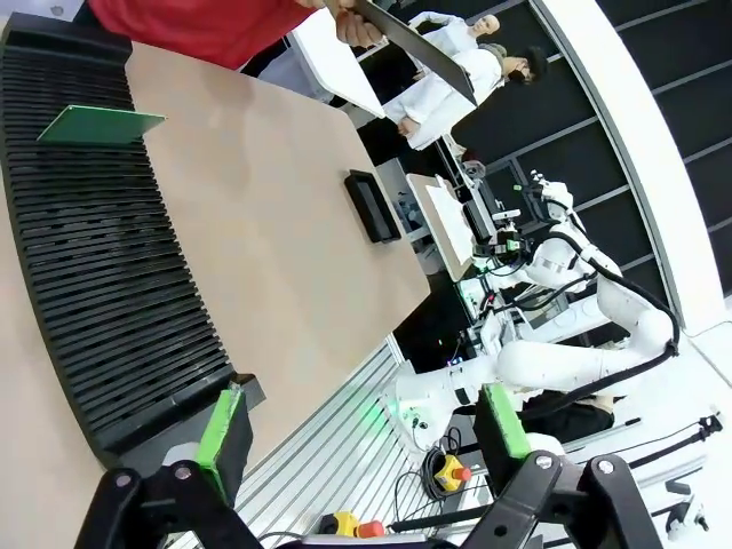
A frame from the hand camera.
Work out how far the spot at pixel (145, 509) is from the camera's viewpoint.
Its depth is about 8.2 cm.
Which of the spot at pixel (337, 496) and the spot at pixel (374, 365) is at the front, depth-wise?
Closer: the spot at pixel (337, 496)
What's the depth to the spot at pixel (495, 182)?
Estimated at 452.7 cm.
